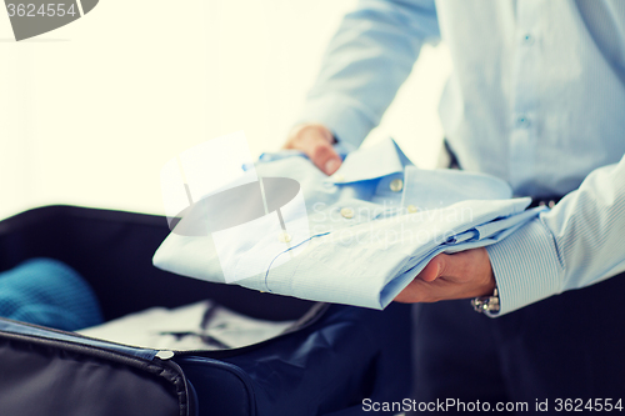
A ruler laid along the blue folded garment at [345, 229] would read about 33 centimetres.
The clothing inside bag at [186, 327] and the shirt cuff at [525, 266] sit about 37 centimetres from each other.
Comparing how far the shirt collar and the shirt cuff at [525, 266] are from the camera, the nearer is the shirt cuff.
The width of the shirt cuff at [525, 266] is 7 centimetres.
